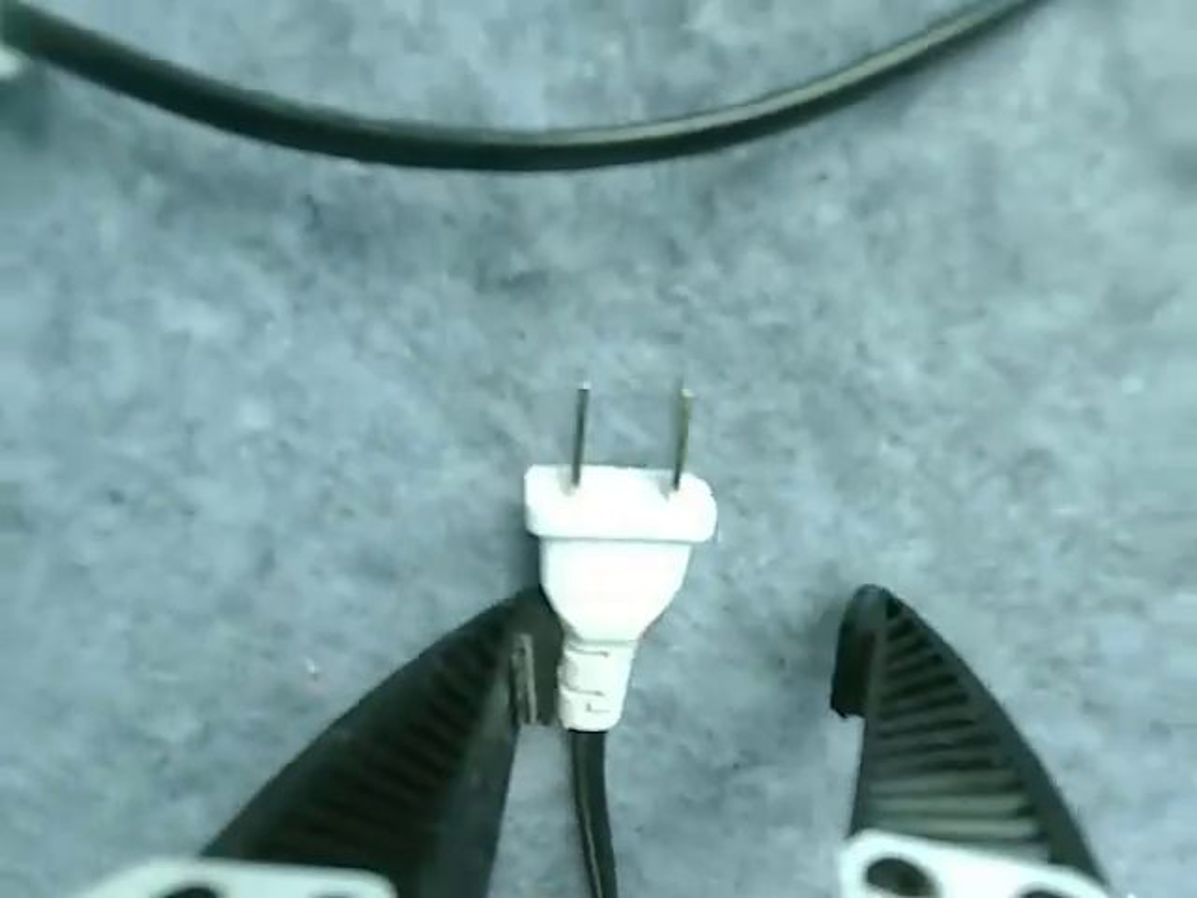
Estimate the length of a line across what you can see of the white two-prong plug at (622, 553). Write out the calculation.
Physical size: about 2.2 cm
Edge pixels: (541, 567), (707, 539)
Size in the image = sqrt((707 - 541)^2 + (567 - 539)^2) = 168 px
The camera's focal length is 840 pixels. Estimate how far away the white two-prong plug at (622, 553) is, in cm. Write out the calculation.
Depth = focal length * physical size / size in the image = 840 * 2.2 / 168 = 11.0 cm
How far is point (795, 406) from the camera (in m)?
0.113
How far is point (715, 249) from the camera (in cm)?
10.5
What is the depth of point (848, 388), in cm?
11.3
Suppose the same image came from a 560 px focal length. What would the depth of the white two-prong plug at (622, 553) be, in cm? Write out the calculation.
Depth = focal length * physical size / size in the image = 560 * 2.2 / 168 = 7.3 cm
